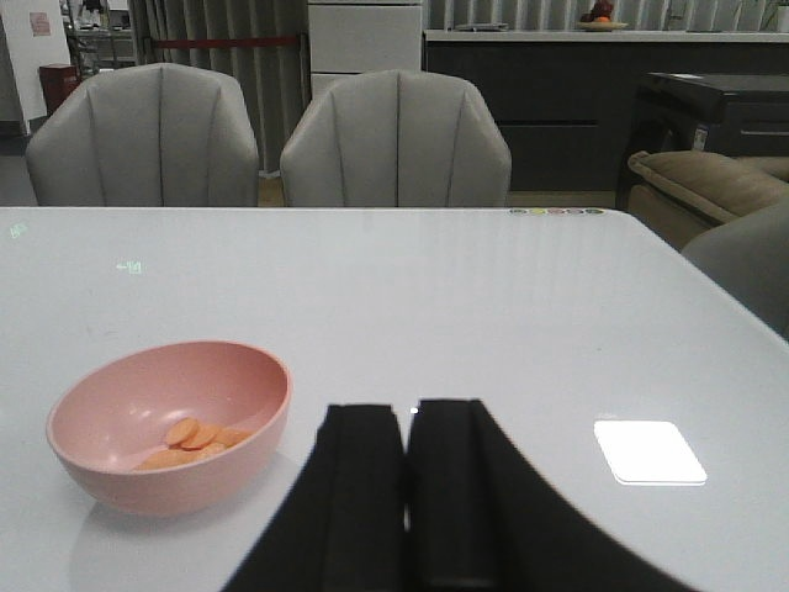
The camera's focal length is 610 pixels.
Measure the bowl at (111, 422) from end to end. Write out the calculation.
Real size ≈ 12.6 cm
Edge pixels: (47, 428), (282, 428)
Apparent size = 282 - 47 = 235 px
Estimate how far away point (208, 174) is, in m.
1.317
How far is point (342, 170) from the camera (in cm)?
129.1
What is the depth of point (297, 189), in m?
1.232
